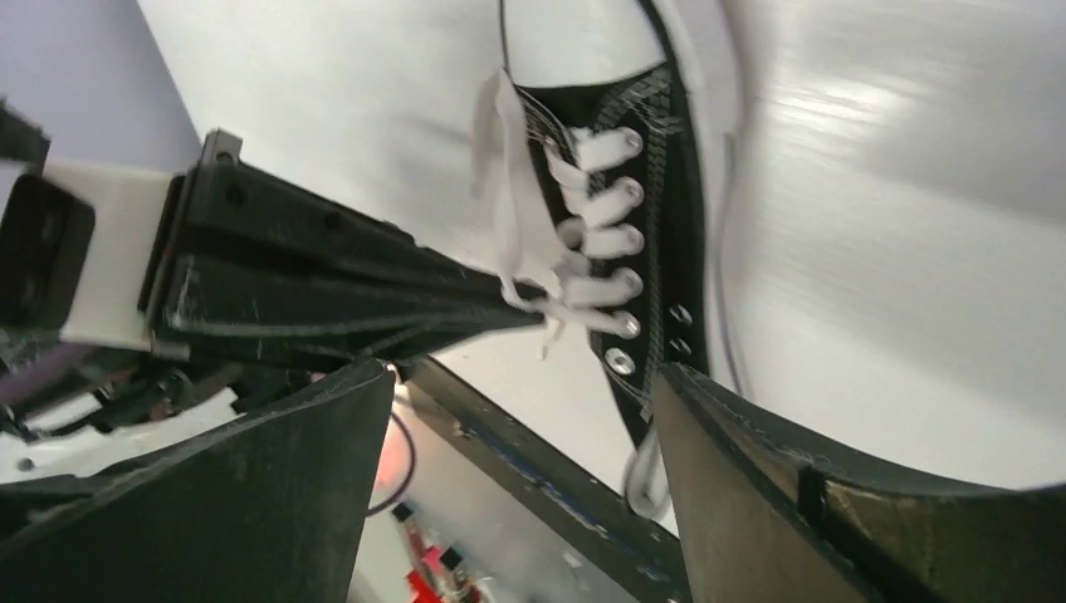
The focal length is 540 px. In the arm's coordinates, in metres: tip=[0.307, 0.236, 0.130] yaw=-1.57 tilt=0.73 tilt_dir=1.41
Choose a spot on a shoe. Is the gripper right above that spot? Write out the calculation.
Shoe: at (609, 103)
Where the gripper would land: (668, 238)
Error right in the picture ≈ -0.029 m
Error up in the picture ≈ 0.041 m
Picture right, in the arm's axes = (cos(yaw), sin(yaw)) = (cos(-1.57), sin(-1.57)) = (0.001, -1.000)
Picture up, in the arm's axes = (-sin(yaw), cos(yaw)) = (1.000, 0.001)
Move = error right * picture right + error up * picture up = -0.029 * (0.001, -1.000) + 0.041 * (1.000, 0.001) = (0.041, 0.029) m
Target = tip + move = (0.307, 0.236) + (0.041, 0.029) = (0.348, 0.265) m
Length of the move = sqrt(0.041^2 + 0.029^2) = 0.050 m
Lined up (within 0.02 m)? 0.050 >= 0.02, so no
